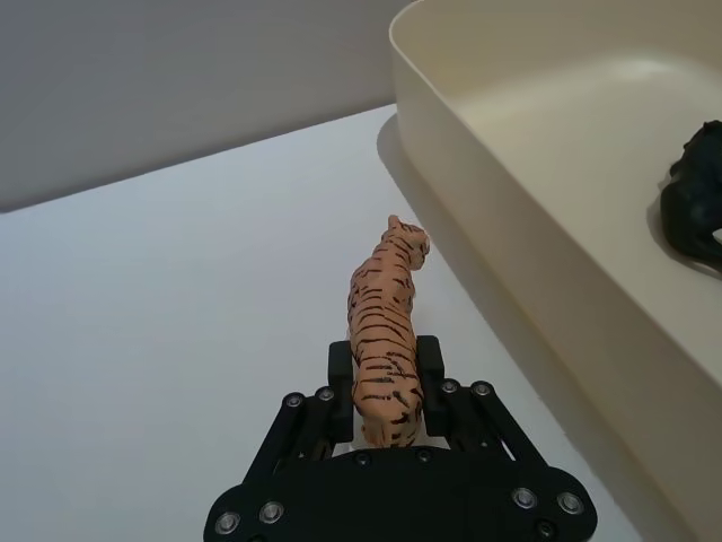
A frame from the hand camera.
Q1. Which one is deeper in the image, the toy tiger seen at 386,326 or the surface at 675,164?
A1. The surface at 675,164.

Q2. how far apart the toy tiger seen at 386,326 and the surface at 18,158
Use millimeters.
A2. 246 mm.

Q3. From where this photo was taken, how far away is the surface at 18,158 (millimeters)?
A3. 258 mm.

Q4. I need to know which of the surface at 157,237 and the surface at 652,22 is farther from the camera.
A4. The surface at 652,22.

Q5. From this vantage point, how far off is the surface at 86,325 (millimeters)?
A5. 220 mm.

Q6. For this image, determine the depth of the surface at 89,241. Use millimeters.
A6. 249 mm.

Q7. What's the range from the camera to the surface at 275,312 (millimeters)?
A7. 228 mm.

